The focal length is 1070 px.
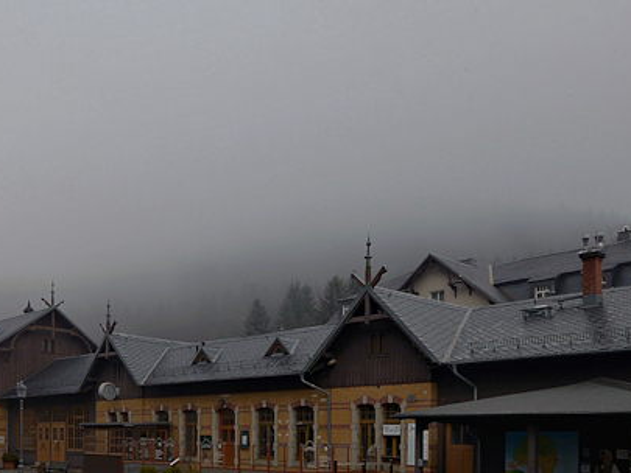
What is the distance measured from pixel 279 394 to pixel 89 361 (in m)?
17.6

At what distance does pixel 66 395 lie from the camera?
151 feet

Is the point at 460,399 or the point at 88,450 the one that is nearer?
the point at 460,399

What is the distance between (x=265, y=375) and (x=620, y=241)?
28328 millimetres

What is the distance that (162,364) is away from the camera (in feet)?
135

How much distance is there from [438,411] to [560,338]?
3868 mm

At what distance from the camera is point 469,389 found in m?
28.0

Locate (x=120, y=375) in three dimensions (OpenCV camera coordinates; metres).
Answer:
(-7.73, 5.53, 41.85)

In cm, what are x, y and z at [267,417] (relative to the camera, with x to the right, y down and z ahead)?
(-161, 599, 3504)

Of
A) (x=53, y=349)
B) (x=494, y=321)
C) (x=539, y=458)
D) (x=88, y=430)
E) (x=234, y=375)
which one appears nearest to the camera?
(x=539, y=458)

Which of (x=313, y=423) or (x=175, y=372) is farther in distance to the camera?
(x=175, y=372)

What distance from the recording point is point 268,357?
118 ft

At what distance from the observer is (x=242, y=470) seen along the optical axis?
98.2ft

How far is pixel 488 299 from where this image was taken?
48388 millimetres

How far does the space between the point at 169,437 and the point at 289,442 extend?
6.34 metres

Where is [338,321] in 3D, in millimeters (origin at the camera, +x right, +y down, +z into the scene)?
(708, 2641, 33146)

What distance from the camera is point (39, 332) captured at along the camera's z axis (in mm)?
52708

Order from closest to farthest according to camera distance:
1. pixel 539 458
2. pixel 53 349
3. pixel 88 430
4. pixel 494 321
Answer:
pixel 539 458
pixel 494 321
pixel 88 430
pixel 53 349

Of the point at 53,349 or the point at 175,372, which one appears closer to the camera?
the point at 175,372

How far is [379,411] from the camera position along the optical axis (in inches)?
1213

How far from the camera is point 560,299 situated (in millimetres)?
29251

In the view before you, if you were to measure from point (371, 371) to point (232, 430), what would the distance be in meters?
7.36

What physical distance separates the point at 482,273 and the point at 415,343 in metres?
26.3
